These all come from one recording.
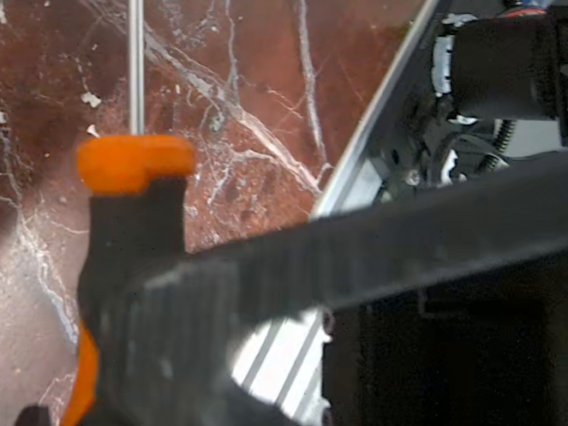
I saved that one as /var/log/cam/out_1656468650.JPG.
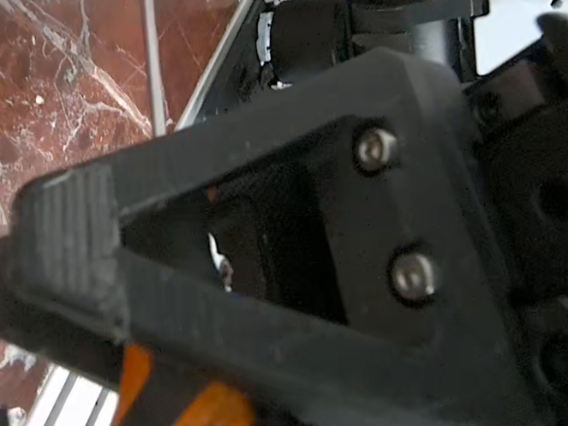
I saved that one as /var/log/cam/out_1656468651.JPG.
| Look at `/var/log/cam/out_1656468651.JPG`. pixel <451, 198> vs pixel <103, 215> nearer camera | Pixel <103, 215> |
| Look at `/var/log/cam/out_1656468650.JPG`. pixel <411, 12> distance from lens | 0.40 meters |
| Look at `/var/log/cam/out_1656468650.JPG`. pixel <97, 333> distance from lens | 0.08 meters |
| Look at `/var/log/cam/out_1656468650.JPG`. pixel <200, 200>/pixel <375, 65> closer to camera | Pixel <200, 200> |
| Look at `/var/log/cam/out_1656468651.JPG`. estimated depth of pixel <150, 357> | 0.09 meters |
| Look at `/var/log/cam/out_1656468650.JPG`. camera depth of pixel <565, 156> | 0.09 meters |
